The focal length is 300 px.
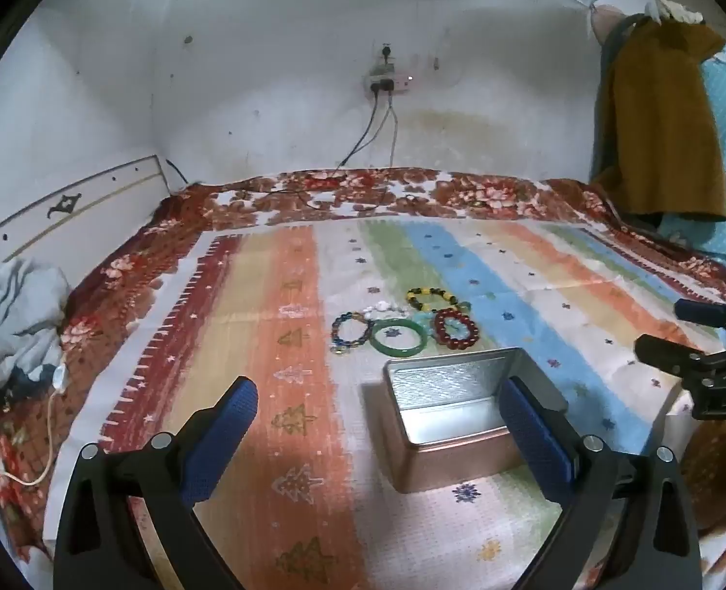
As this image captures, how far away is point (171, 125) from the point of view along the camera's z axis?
0.94 meters

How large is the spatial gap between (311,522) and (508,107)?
1.51 meters

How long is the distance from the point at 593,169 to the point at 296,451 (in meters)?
1.86

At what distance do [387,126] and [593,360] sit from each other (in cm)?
110.7

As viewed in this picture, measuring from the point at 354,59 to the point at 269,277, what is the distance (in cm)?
98.6

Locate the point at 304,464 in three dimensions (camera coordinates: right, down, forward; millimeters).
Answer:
(-52, 145, 224)

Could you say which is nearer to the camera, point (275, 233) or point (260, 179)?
point (275, 233)

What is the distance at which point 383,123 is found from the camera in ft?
3.51

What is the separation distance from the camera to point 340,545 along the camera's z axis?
16.0cm

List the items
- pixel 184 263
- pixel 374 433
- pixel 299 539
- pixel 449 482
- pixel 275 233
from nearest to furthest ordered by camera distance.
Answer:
pixel 299 539, pixel 449 482, pixel 374 433, pixel 184 263, pixel 275 233

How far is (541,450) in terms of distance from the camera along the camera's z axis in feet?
0.23

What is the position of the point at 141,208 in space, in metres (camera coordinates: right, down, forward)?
(-0.804, -0.310, 0.830)

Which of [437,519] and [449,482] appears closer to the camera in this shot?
[437,519]

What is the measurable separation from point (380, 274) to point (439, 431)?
342 millimetres

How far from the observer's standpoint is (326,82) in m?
0.96

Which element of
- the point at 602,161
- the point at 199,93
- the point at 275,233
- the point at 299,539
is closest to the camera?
the point at 299,539

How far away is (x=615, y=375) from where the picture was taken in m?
0.29

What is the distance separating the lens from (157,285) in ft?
1.64

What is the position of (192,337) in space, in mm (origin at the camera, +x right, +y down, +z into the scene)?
(-247, 60, 378)

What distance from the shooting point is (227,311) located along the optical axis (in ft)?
1.45

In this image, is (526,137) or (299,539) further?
(526,137)

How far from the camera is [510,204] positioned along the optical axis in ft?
3.36

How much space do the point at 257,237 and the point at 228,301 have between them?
29.6 centimetres
